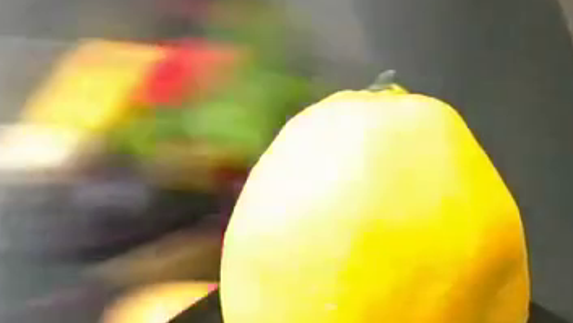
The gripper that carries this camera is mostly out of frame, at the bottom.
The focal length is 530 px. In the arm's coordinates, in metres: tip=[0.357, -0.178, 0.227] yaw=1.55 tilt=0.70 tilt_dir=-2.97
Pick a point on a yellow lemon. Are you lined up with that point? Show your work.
Yellow lemon: at (372, 286)
Spot straight below the gripper: (363, 308)
Offset right in the picture ≈ 0.004 m
Offset up in the picture ≈ -0.004 m
Picture right, in the arm's axes = (cos(yaw), sin(yaw)) = (cos(1.55), sin(1.55)) = (0.021, 1.000)
Picture up, in the arm's axes = (-sin(yaw), cos(yaw)) = (-1.000, 0.021)
Move = offset right × picture right + offset up × picture up = 0.004 × (0.021, 1.000) + (-0.004) × (-1.000, 0.021) = (0.004, 0.004) m
Target = tip + move = (0.357, -0.178) + (0.004, 0.004) = (0.361, -0.174) m
Distance to move = √(0.004² + 0.004²) = 0.006 m
Lined up (within 0.02 m)? 0.006 < 0.02, so yes
